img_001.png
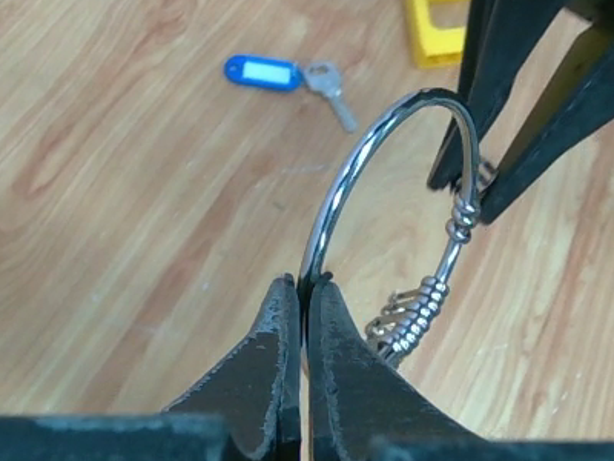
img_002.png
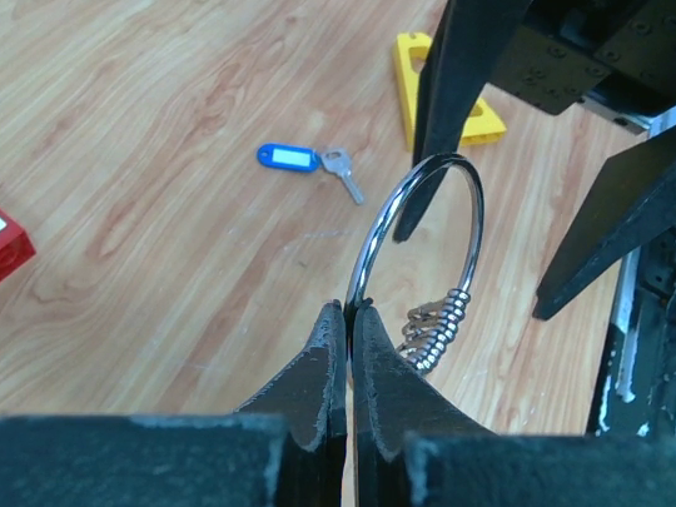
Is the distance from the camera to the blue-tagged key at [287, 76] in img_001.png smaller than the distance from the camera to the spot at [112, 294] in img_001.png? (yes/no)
No.
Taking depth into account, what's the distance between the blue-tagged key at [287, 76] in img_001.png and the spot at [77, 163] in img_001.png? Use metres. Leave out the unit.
0.138
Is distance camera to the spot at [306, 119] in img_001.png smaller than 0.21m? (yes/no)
No.
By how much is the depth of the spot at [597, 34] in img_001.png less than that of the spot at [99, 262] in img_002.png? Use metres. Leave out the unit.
0.161
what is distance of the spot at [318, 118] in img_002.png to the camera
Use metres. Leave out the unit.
0.457
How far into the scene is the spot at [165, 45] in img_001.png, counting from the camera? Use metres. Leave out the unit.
0.412
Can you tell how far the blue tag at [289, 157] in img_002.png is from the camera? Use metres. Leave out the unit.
0.426
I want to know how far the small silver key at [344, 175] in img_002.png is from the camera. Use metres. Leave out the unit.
0.433
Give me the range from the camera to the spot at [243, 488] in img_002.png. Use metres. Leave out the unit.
0.032
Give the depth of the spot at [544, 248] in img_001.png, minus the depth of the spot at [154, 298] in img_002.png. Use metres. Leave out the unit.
0.061
